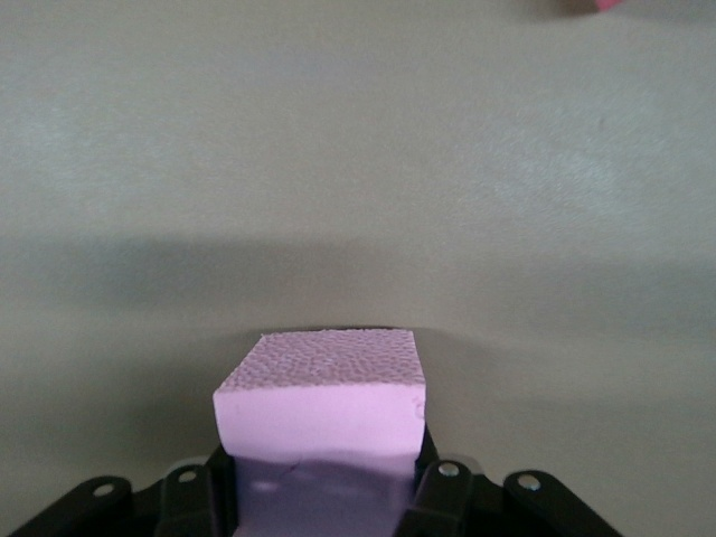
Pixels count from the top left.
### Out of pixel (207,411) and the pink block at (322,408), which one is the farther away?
pixel (207,411)

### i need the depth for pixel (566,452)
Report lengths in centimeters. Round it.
19 cm

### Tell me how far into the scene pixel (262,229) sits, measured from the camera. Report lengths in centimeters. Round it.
19 cm

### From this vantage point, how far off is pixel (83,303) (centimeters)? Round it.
19 cm

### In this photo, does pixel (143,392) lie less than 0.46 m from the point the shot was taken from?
yes

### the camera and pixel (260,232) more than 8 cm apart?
yes

